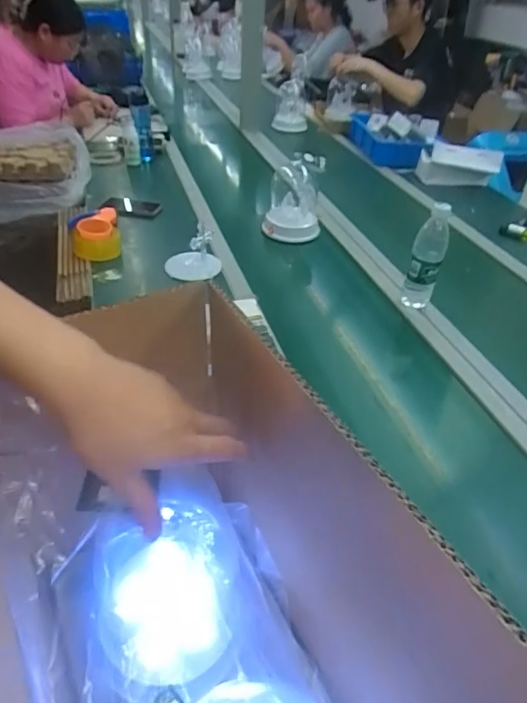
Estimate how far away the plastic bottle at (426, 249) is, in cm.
107.8
